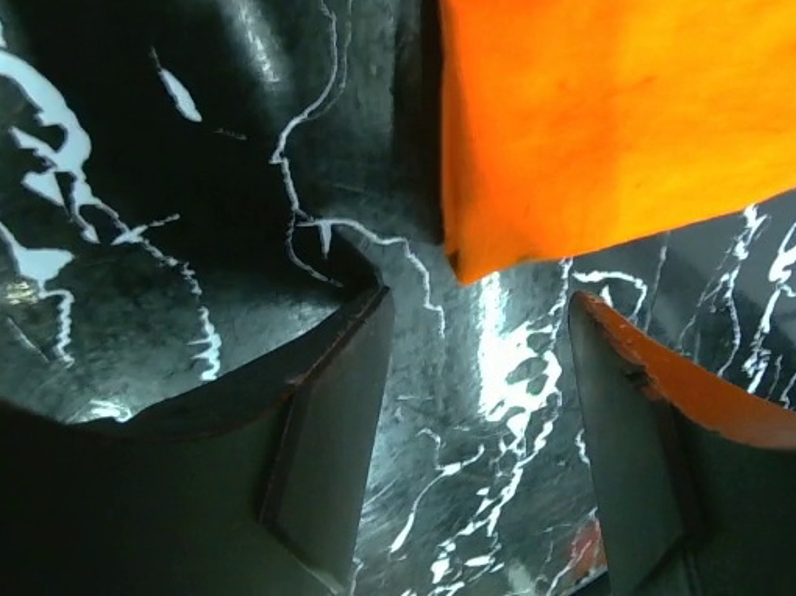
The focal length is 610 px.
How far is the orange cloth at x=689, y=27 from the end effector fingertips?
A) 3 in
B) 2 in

A

